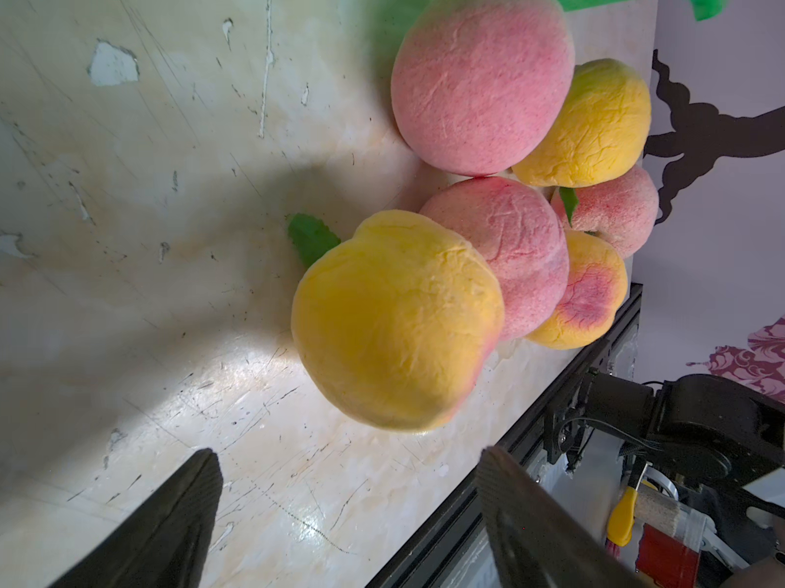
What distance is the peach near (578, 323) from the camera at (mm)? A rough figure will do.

203 mm

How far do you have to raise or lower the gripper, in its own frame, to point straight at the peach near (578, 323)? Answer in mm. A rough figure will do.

Down by 24 mm

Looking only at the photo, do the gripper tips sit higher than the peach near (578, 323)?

No

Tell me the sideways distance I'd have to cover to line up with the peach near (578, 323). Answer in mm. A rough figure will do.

Right by 145 mm

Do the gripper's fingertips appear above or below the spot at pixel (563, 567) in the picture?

Above

